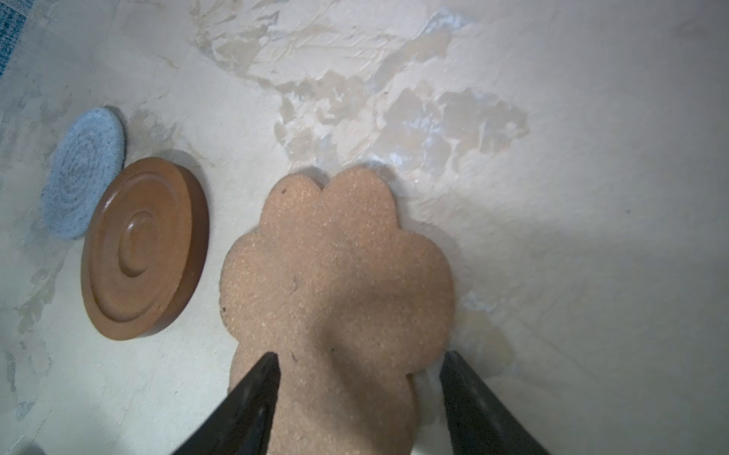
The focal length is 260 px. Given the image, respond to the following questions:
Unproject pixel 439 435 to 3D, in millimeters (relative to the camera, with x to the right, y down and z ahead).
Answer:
(29, 74, 96)

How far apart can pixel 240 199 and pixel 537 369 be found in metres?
0.16

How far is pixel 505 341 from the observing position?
0.09m

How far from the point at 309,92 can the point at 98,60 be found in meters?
0.26

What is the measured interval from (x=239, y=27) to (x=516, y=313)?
0.751 feet

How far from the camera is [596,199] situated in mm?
90

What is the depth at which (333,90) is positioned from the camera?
0.460 ft

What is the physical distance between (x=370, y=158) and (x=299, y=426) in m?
0.12

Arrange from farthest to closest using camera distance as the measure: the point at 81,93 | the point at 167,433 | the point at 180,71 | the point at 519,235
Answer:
the point at 81,93 > the point at 180,71 > the point at 167,433 > the point at 519,235

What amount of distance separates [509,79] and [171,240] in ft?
0.64

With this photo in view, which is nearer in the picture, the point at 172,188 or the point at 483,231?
the point at 483,231

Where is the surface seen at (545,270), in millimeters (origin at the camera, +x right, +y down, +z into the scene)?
(66, 16, 92)

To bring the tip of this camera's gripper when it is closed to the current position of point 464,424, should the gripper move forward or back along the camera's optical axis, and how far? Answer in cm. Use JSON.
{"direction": "back", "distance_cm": 1.8}

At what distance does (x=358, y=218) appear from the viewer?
11.5 centimetres

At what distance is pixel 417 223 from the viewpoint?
0.11 metres

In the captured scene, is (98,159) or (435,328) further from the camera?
(98,159)

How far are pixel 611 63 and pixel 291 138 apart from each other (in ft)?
0.47

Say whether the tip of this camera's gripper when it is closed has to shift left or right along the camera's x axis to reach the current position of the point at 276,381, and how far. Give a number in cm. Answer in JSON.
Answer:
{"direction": "left", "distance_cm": 2.9}

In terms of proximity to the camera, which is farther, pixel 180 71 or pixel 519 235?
pixel 180 71

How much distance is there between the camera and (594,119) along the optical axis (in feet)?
0.31

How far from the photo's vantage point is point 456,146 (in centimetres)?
11.1

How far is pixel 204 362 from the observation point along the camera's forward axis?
0.14 m

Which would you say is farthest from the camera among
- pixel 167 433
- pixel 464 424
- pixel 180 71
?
pixel 180 71

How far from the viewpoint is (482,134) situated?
108 mm

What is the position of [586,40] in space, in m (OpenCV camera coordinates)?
(0.088, -0.067, 0.100)

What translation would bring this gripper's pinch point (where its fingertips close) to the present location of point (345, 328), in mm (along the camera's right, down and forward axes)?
(-5, -9, 15)

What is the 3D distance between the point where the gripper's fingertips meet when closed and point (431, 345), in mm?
29
